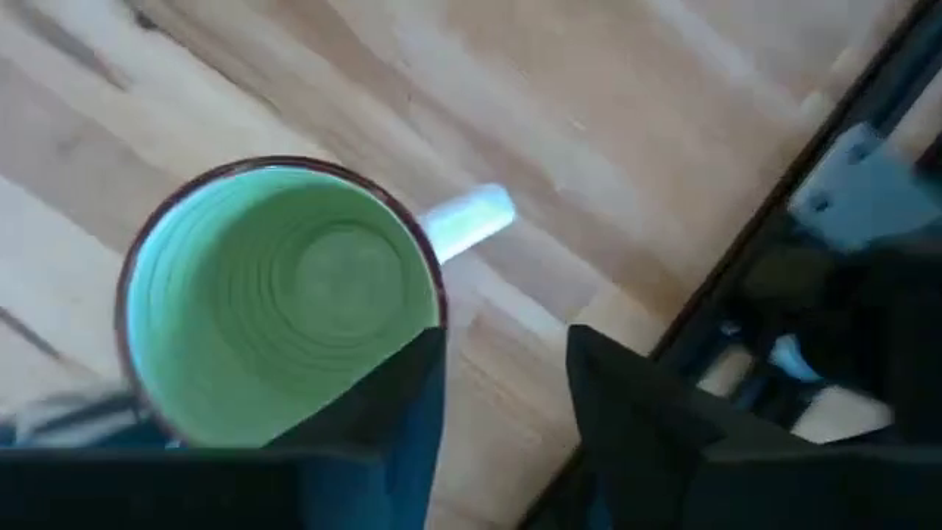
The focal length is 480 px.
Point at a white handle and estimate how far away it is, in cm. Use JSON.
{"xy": [462, 221], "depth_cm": 21.5}
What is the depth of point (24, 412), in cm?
20.0
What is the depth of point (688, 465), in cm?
6.0
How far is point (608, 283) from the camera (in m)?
0.223
